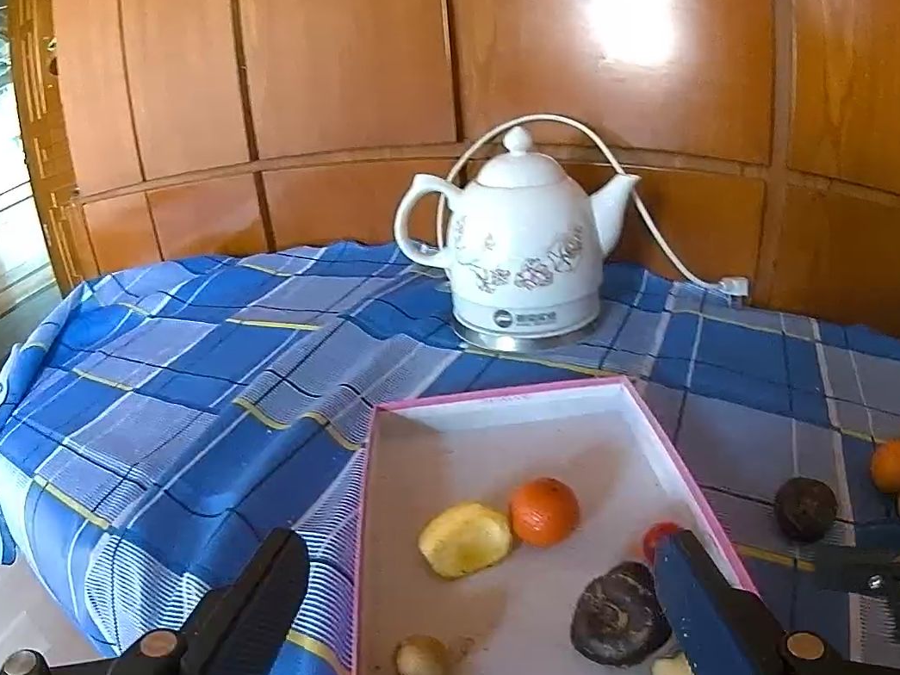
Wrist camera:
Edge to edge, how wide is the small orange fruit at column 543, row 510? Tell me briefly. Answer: The small orange fruit at column 543, row 510: about 1.5 in.
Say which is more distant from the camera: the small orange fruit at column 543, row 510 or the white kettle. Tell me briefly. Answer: The white kettle, by depth.
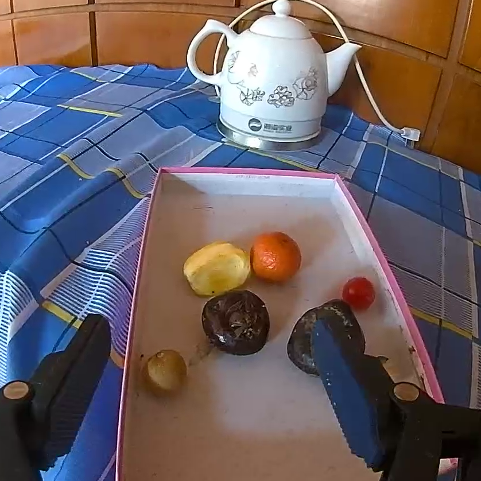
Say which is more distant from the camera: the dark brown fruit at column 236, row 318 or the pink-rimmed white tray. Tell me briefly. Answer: The dark brown fruit, by depth.
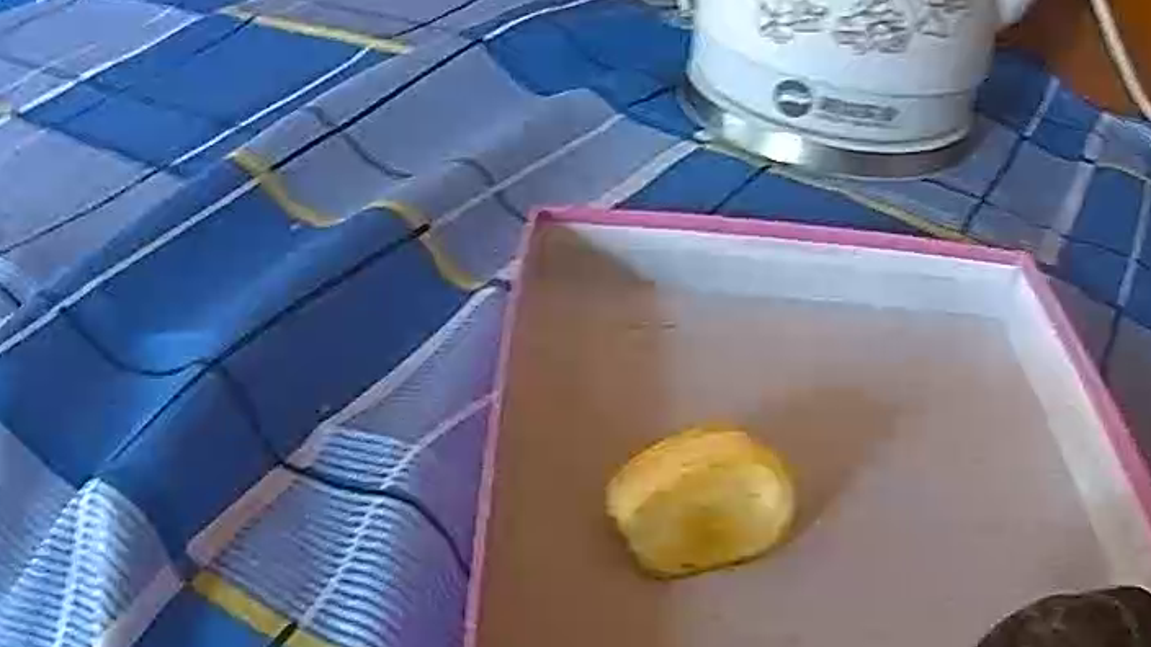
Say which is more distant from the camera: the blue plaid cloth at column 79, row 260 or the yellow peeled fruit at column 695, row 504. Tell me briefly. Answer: The blue plaid cloth, by depth.
